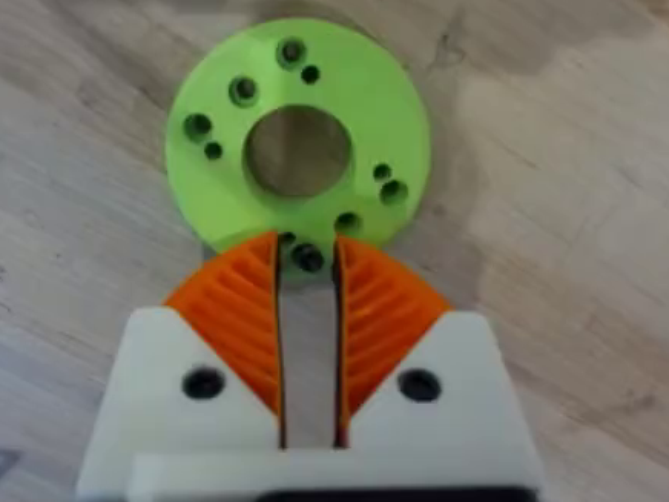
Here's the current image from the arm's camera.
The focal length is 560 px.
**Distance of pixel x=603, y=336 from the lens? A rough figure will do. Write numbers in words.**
twenty-five centimetres

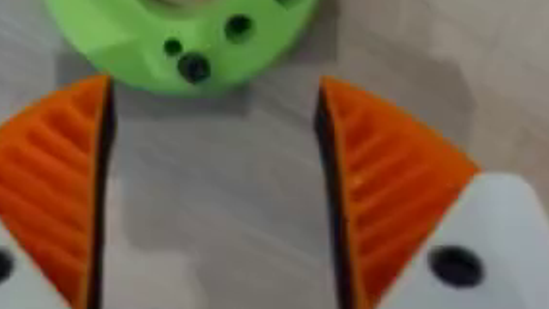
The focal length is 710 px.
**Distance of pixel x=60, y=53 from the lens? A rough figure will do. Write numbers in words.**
twenty-four centimetres

